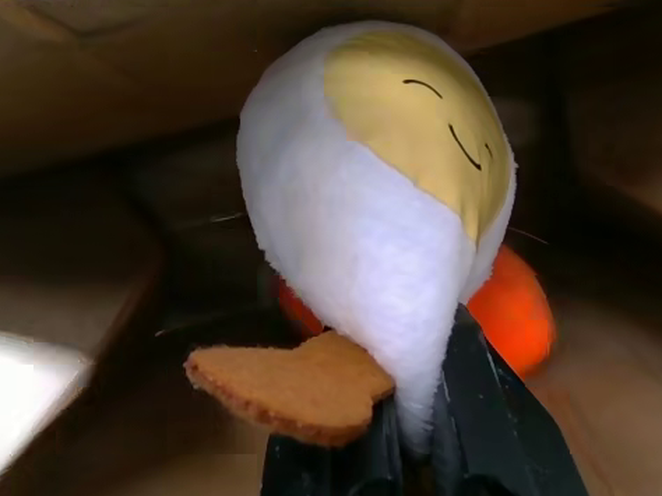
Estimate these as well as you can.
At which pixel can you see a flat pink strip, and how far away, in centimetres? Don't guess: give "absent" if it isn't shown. absent
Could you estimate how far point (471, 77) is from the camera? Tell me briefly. Close to 9.3 centimetres.
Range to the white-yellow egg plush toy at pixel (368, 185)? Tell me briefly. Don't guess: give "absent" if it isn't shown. Maybe 7.0 centimetres.
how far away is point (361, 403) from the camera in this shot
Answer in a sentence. It's 6.1 centimetres away.
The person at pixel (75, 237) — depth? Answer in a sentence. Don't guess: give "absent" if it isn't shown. absent
